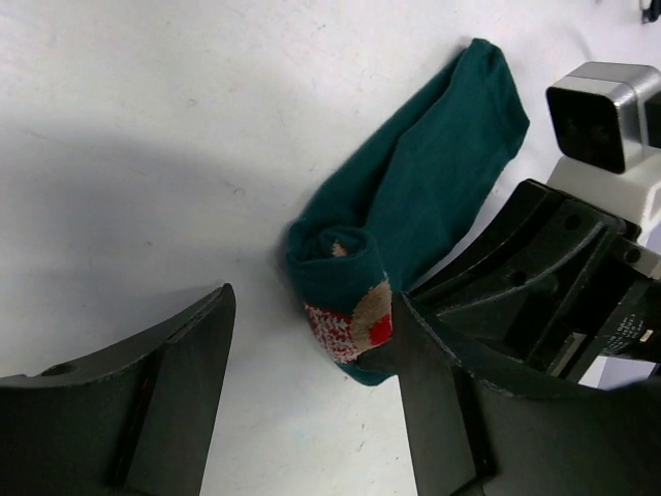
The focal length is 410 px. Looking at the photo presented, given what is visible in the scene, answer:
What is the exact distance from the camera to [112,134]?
0.12 metres

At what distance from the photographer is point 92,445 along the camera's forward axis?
0.06 m

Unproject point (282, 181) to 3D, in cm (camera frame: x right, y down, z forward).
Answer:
(-1.9, -2.8, 16.2)

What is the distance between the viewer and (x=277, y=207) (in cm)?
16.3

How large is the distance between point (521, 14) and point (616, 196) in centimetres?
13.0

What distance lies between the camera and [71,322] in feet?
0.41

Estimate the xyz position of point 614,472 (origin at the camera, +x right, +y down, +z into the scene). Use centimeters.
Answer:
(2.8, 2.1, 3.9)

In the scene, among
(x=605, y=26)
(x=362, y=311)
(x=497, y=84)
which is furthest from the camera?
(x=605, y=26)

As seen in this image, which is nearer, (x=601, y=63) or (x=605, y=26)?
(x=601, y=63)

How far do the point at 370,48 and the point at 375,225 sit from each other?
7.8 centimetres

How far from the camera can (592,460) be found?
42 millimetres

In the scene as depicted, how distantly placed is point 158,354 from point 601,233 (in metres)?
0.17

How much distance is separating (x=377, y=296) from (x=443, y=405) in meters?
0.09

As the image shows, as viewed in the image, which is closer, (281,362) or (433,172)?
(281,362)

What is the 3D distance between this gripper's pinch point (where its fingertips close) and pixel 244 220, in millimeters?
40

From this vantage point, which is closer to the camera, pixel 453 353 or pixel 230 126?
pixel 453 353

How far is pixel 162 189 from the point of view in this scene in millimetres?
132

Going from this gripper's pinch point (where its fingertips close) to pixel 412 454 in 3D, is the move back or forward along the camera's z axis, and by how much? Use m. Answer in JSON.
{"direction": "back", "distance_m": 0.035}

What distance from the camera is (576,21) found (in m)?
0.29

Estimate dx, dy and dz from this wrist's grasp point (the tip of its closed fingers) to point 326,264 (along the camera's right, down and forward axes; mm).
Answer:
(5, -13, 8)

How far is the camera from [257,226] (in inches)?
6.27

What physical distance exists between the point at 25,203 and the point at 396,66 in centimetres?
15.5

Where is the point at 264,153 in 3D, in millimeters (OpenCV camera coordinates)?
(-24, -37, 153)

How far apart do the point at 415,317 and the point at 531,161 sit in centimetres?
23.4

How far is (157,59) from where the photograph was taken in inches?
4.80

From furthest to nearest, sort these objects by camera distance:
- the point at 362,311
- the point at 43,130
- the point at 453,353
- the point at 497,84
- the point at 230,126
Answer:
the point at 497,84 → the point at 362,311 → the point at 230,126 → the point at 43,130 → the point at 453,353

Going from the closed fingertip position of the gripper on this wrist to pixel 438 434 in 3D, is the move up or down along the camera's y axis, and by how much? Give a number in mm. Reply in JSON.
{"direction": "down", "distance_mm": 22}
